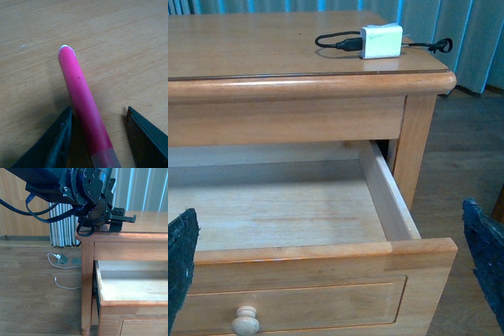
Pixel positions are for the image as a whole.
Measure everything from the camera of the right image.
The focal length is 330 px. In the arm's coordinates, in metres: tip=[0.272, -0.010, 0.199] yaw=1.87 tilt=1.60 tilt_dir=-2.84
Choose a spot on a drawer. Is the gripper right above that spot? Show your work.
Drawer: pixel (259, 214)
Spot straight below the gripper: (323, 333)
Error right in the picture ≈ -0.072 m
Error up in the picture ≈ 0.279 m
Picture right, in the arm's axes = (cos(yaw), sin(yaw)) = (cos(1.87), sin(1.87)) = (-0.295, 0.956)
Picture up, in the arm's axes = (-sin(yaw), cos(yaw)) = (-0.956, -0.295)
Move = error right × picture right + error up × picture up = -0.072 × (-0.295, 0.956) + 0.279 × (-0.956, -0.295) = (-0.245, -0.151) m
Goal = tip + move = (0.272, -0.010) + (-0.245, -0.151) = (0.027, -0.161) m
Length of the move = √((-0.245)² + (-0.151)²) = 0.288 m
Lined up (within 0.02 m)? 0.288 ≥ 0.02, so no
